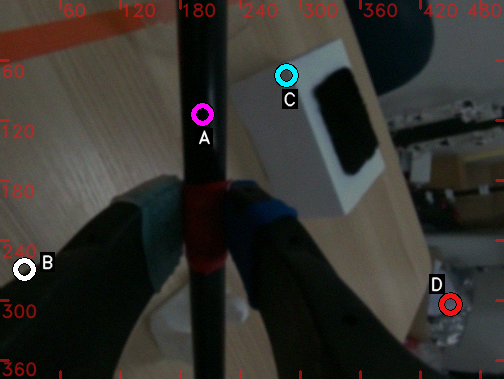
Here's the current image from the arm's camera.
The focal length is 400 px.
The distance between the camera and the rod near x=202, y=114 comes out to 4.1 in.
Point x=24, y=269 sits 9.8 in from the camera.
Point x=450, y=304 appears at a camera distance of 83.7 in.
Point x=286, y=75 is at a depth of 13.9 in.
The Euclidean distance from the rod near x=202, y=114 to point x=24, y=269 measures 8.2 in.
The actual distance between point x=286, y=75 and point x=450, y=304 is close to 85.6 in.
